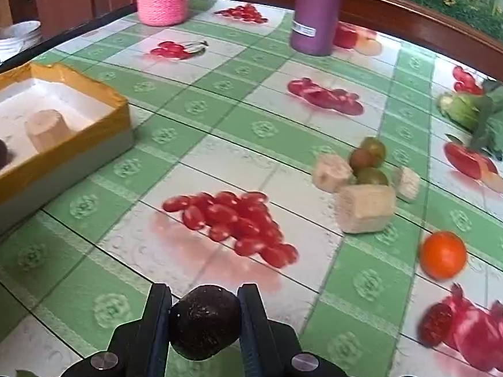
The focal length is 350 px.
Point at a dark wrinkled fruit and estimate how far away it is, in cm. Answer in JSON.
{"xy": [204, 323], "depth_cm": 10.6}
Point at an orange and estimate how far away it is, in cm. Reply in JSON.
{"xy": [444, 254], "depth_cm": 18.8}
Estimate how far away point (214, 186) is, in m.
0.26
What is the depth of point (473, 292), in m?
0.19
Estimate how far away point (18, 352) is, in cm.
16.5
